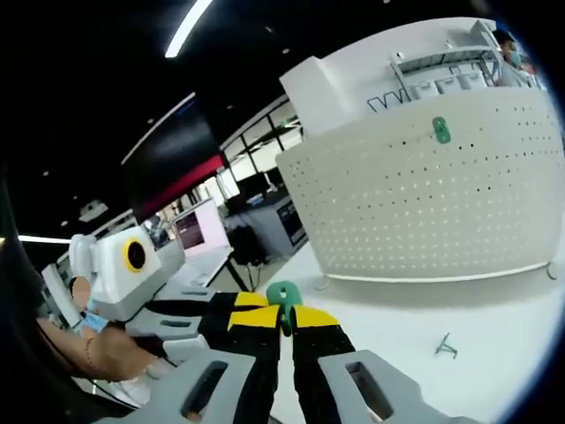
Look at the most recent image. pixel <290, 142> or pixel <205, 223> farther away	pixel <290, 142>
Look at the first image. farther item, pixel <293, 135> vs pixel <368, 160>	pixel <293, 135>
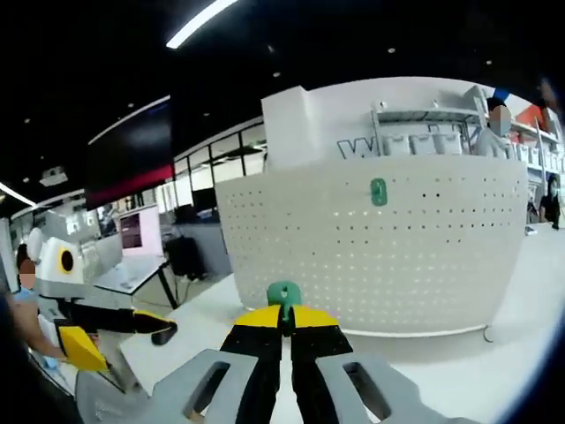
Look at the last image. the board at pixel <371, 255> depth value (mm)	303
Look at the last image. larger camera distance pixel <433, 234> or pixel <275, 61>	pixel <275, 61>
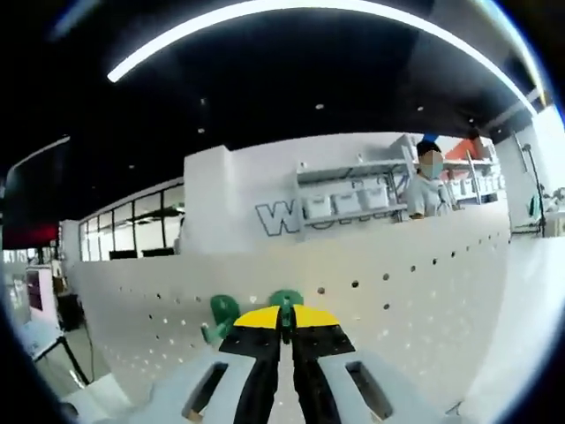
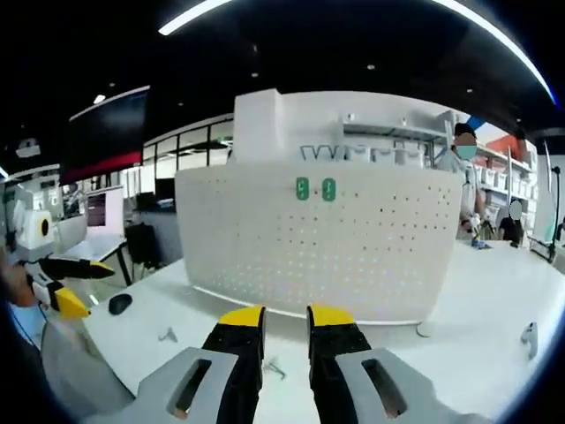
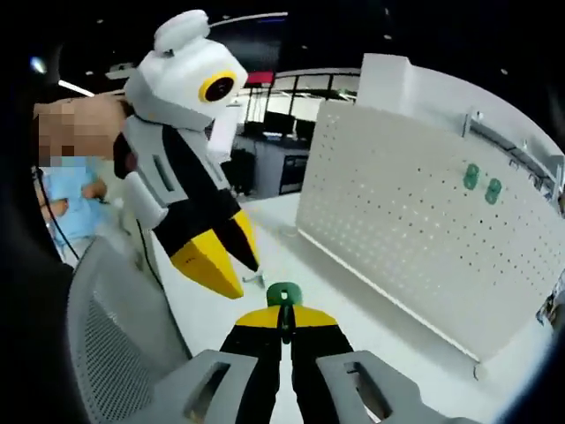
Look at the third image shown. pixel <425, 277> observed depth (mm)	121
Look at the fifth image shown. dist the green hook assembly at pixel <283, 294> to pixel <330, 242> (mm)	369
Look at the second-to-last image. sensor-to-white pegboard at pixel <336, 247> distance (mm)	368
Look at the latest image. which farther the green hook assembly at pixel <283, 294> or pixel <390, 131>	pixel <390, 131>
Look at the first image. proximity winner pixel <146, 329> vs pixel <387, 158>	pixel <146, 329>
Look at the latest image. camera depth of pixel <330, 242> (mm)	471
